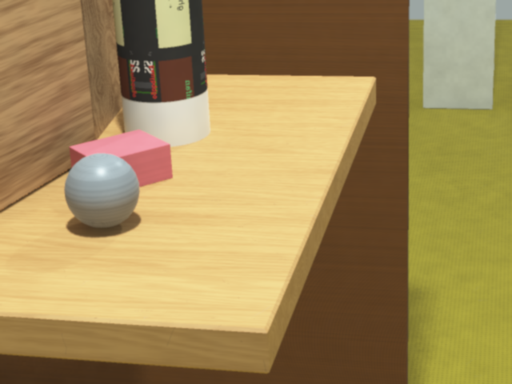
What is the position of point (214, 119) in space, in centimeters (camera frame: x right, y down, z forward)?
(-3.9, -6.7, 101.1)

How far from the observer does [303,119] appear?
3.276 feet

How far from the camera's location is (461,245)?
9.472ft

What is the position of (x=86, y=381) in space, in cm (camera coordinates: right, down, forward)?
(-25.6, 28.5, 165.2)

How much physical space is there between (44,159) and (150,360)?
263 millimetres

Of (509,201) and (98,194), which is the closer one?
(98,194)

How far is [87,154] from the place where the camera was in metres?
0.847

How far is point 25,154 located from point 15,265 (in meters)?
0.133

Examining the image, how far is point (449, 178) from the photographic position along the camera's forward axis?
10.978 ft

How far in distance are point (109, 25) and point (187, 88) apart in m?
0.129

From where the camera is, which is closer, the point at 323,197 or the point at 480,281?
the point at 323,197

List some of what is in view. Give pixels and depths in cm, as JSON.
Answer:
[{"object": "ball", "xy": [102, 190], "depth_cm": 75.4}]

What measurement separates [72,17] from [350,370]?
82.3cm

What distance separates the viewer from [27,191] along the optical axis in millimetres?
848

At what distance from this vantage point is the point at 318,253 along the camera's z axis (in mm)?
1490

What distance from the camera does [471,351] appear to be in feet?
7.787

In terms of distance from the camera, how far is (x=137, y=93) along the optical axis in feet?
3.061

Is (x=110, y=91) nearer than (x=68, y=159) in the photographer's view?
No
